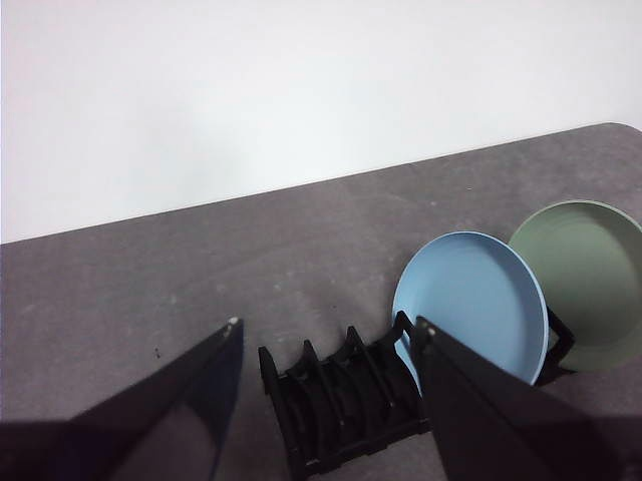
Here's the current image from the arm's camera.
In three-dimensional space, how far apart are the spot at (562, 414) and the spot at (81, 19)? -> 67.9 centimetres
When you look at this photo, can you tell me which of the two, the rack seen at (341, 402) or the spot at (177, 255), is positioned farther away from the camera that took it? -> the spot at (177, 255)
